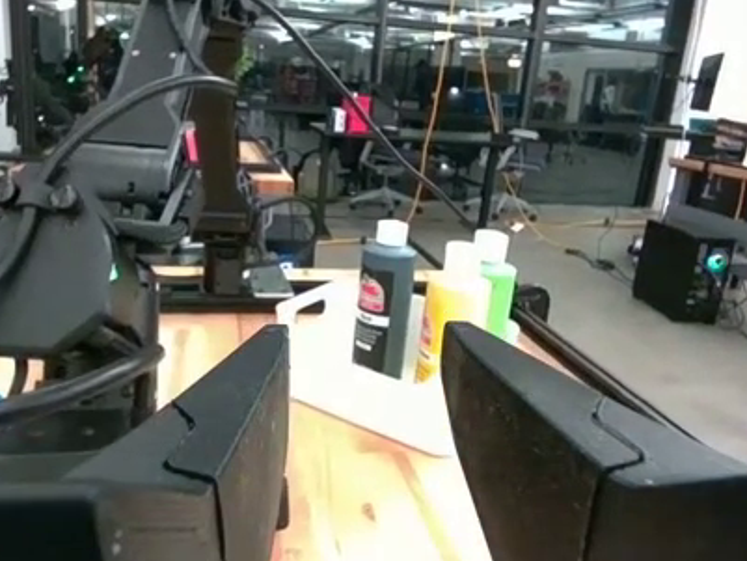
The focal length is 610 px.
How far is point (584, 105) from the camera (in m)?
4.87
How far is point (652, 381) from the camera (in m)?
2.65
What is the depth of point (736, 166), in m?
3.17
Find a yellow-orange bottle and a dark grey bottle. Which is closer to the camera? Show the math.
Yellow-orange bottle: at (459, 287), depth ≈ 45.5 cm
Dark grey bottle: at (388, 256), depth ≈ 53.7 cm
Comparison: 45.5 < 53.7
Closer to the camera: yellow-orange bottle
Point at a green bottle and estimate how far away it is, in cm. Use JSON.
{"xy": [492, 241], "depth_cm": 51.4}
